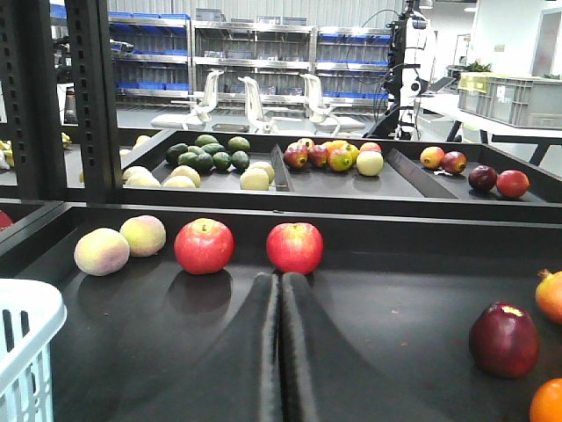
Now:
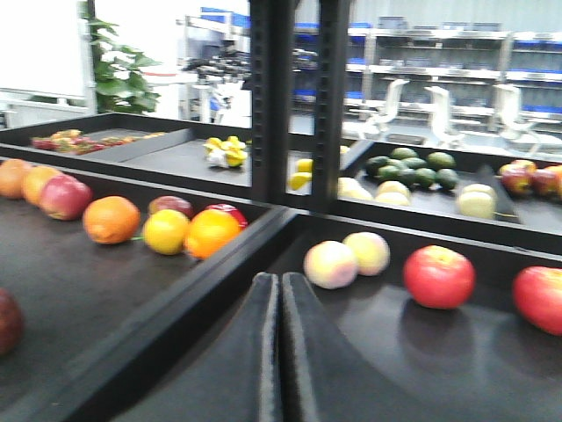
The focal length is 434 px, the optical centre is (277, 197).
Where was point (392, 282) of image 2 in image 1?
[170, 259]
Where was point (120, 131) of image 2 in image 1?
out of view
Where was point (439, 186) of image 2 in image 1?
[233, 167]
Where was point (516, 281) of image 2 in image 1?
[268, 238]
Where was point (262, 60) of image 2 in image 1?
[11, 48]
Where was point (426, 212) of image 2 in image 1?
[205, 190]
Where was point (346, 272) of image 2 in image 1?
[115, 256]
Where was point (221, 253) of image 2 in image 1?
out of view
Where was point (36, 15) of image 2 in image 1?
out of view
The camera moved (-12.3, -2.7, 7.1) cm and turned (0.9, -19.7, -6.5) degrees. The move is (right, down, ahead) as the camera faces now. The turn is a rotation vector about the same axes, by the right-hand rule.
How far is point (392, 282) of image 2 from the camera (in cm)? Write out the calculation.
In image 1: (170, 259)
Lens distortion: small
With the camera's turn undone = (170, 259) rotated by (-0.9, 19.7, 6.5) degrees = (315, 260)
Shift in x = 315 - 392 = -77 px
Pixels from centre = 315 - 277 = 38 px
Depth = (focal length × move right - pixels from centre × move ahead) / shift = (434 × (-12.3) - 38 × 7.1) / (-77) = (-5338.2 - 269.8) / (-77) = -5608 / (-77) = 72.8 cm
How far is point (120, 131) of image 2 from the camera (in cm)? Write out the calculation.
In image 1: out of view, so can't triangulate
Estimated depth ≈ 191.1 cm
